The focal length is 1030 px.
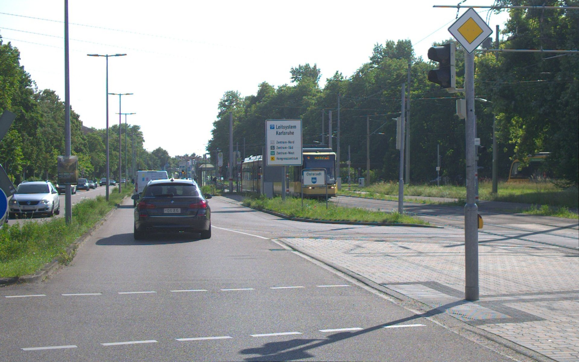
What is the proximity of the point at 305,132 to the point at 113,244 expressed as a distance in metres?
31.6

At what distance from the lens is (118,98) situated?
2401 inches

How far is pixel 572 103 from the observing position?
194ft

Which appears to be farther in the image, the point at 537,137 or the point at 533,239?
the point at 537,137

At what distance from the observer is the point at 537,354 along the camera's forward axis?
869 centimetres

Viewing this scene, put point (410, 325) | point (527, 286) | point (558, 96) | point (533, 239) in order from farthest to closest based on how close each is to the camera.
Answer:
point (558, 96), point (533, 239), point (527, 286), point (410, 325)

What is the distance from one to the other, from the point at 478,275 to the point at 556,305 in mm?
3903

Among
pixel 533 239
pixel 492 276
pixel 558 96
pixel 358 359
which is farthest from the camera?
pixel 558 96

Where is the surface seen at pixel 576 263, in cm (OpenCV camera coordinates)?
(514, 152, 1840)

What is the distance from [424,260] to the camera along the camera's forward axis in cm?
1867

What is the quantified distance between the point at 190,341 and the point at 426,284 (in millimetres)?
5847

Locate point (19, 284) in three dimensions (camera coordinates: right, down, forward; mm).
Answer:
(-3538, 1407, 13626)

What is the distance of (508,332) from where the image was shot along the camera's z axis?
10051mm

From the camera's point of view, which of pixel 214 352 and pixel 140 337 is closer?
pixel 214 352

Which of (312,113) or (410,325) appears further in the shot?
(312,113)

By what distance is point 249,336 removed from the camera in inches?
383

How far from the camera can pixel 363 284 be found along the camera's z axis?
14.6 m

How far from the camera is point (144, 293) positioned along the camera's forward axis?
13.0m

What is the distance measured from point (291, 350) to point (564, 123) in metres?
54.8

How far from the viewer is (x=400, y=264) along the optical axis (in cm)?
1780

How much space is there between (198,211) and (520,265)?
8.59 m

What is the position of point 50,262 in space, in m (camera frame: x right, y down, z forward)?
(-3.54, 1.26, 15.44)

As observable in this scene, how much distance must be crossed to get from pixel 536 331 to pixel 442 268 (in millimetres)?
7084
